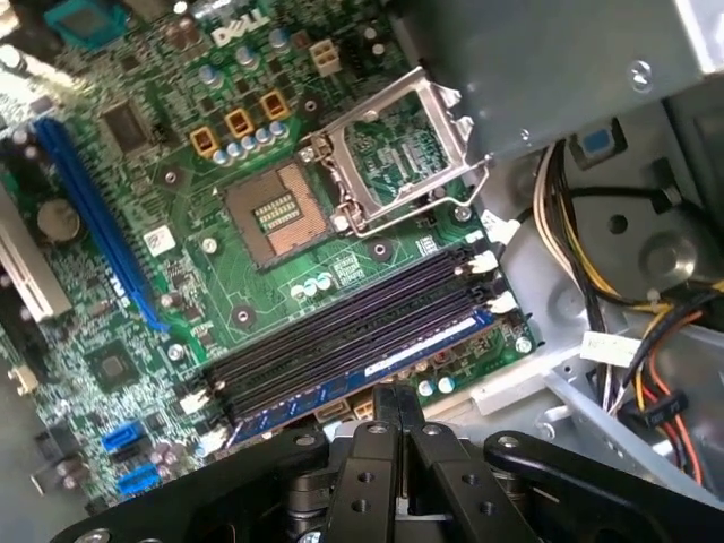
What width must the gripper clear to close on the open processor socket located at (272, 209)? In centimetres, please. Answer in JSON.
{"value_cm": 3.9}
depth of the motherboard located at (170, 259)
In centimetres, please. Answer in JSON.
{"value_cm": 21.8}
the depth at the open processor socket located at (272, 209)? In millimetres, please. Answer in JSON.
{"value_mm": 215}
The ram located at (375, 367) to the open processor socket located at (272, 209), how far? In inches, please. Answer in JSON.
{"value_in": 3.5}
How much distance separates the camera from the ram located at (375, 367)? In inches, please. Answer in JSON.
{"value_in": 8.0}
